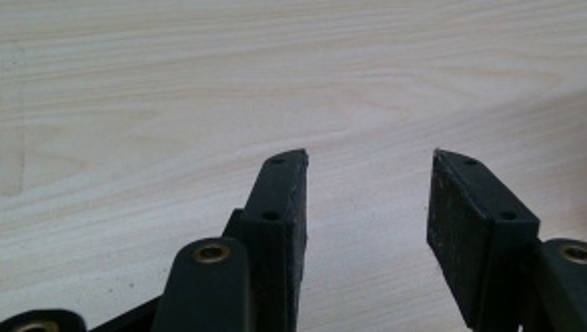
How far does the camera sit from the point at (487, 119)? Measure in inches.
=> 8in
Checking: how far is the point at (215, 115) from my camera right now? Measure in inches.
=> 8in
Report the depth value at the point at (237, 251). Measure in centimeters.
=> 8cm
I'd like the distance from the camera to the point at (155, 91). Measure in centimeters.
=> 21cm
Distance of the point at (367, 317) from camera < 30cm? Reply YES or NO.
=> YES
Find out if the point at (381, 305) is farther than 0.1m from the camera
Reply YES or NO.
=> YES
